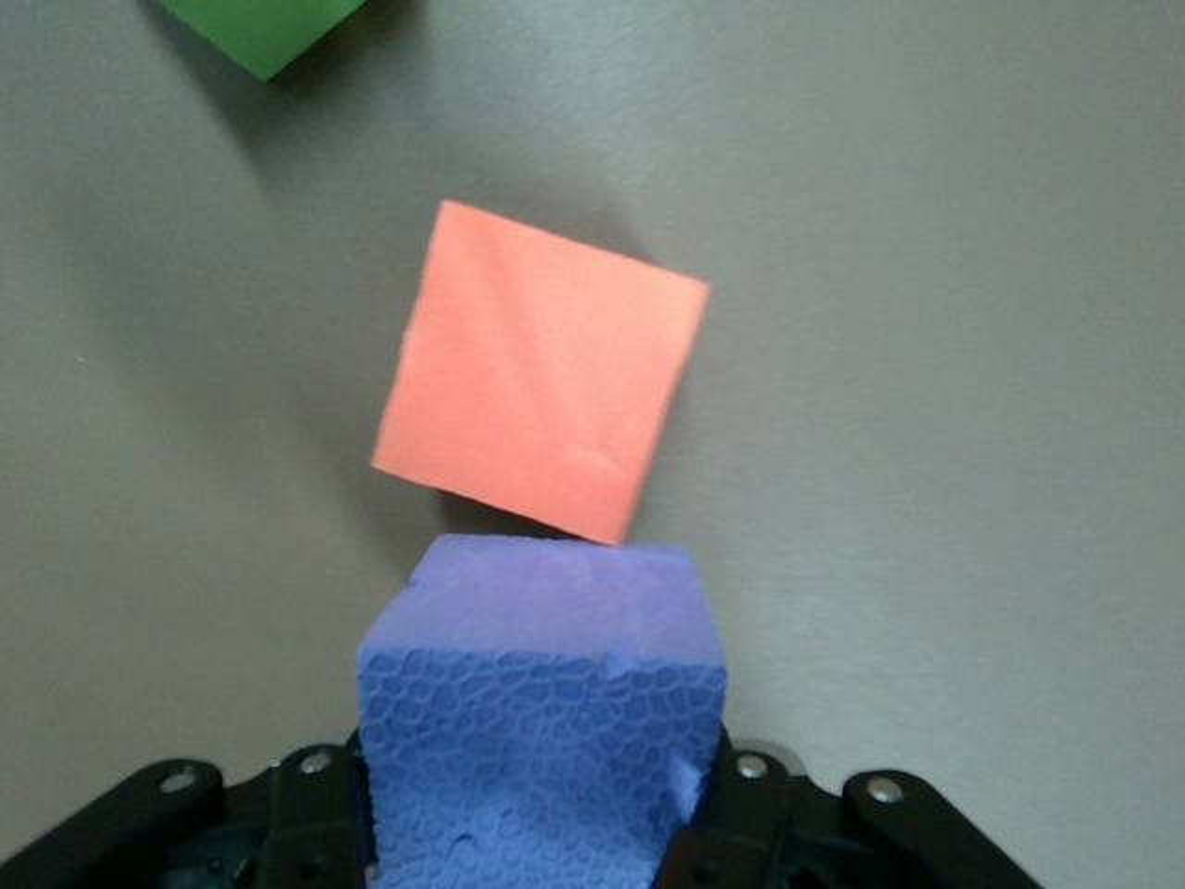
I'd like to know the width of the loose orange block located at (541, 393).

60 millimetres.

Quick one: the purple block located at (539, 725) or the loose orange block located at (541, 393), which is farther out from the camera?

The loose orange block.

